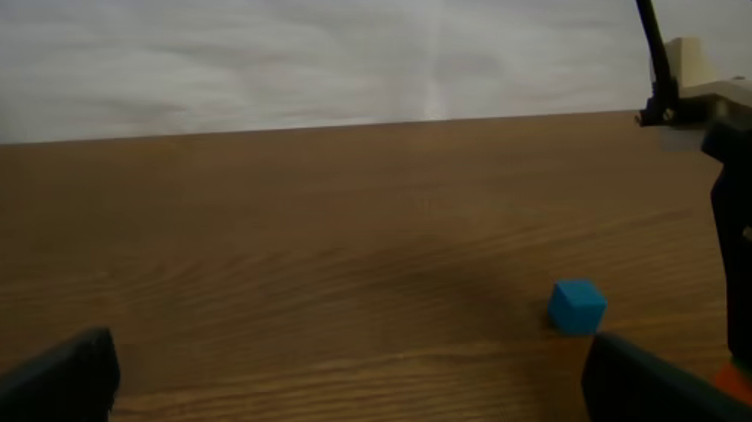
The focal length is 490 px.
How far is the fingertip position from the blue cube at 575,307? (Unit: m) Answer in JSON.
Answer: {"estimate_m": 0.293}
